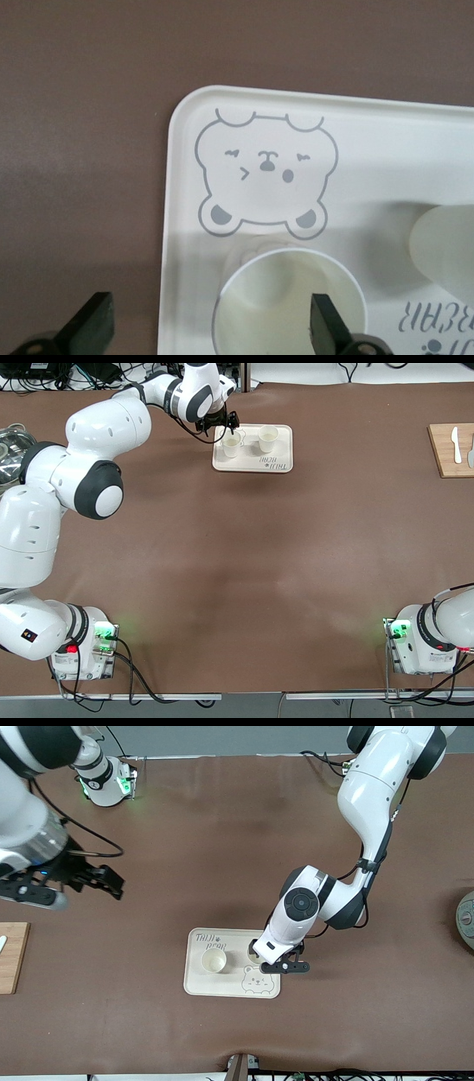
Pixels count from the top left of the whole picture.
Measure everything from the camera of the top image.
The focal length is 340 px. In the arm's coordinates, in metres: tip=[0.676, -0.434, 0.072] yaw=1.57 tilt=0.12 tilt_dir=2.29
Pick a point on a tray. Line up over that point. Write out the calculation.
Tray: at (185, 189)
Where the gripper would land: (211, 306)
Offset right in the picture ~ -0.015 m
Offset up in the picture ~ 0.059 m
Picture right, in the arm's axes = (cos(yaw), sin(yaw)) = (cos(1.57), sin(1.57)) = (0.001, 1.000)
Picture up, in the arm's axes = (-sin(yaw), cos(yaw)) = (-1.000, 0.001)
Move = offset right * picture right + offset up * picture up = -0.015 * (0.001, 1.000) + 0.059 * (-1.000, 0.001) = (-0.059, -0.015) m
Goal = tip + move = (0.676, -0.434) + (-0.059, -0.015) = (0.617, -0.449) m
Length of the move = sqrt((-0.059)**2 + (-0.015)**2) = 0.061 m
Lined up before the move (within 0.02 m)? 0.061 >= 0.02, so no
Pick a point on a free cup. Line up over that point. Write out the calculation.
Free cup: at (455, 247)
Where the gripper would land: (211, 306)
Offset right in the picture ~ 0.144 m
Offset up in the picture ~ 0.022 m
Picture right, in the arm's axes = (cos(yaw), sin(yaw)) = (cos(1.57), sin(1.57)) = (0.001, 1.000)
Picture up, in the arm's axes = (-sin(yaw), cos(yaw)) = (-1.000, 0.001)
Move = offset right * picture right + offset up * picture up = 0.144 * (0.001, 1.000) + 0.022 * (-1.000, 0.001) = (-0.022, 0.144) m
Goal = tip + move = (0.676, -0.434) + (-0.022, 0.144) = (0.654, -0.290) m
Length of the move = sqrt((-0.022)**2 + 0.144**2) = 0.146 m
Lined up before the move (within 0.02 m)? 0.146 >= 0.02, so no
